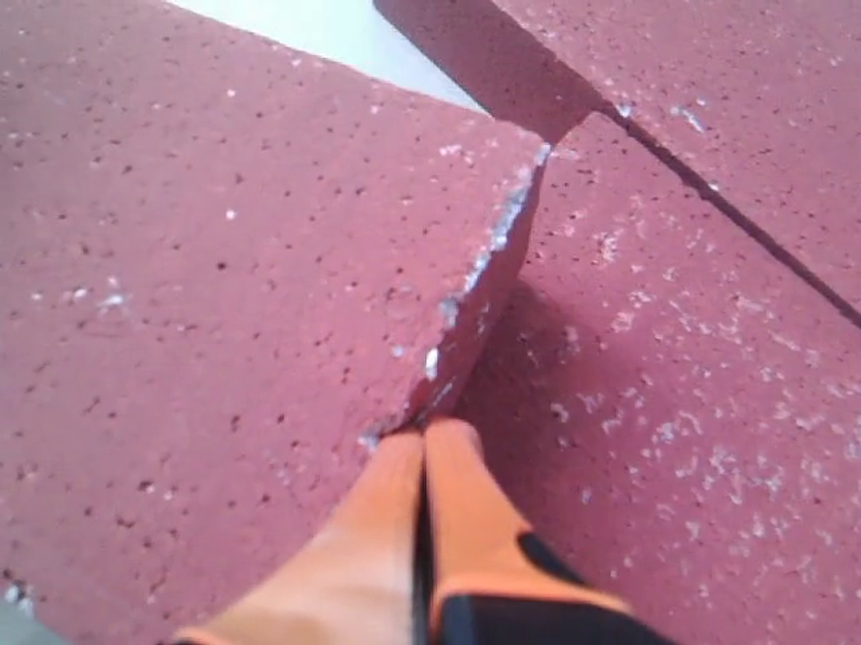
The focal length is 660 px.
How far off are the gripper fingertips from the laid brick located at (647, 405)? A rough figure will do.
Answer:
9 cm
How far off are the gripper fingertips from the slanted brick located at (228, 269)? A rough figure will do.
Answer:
5 cm
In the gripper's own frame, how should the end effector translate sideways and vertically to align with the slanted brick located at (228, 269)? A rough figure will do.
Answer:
4 cm to the left, 3 cm up
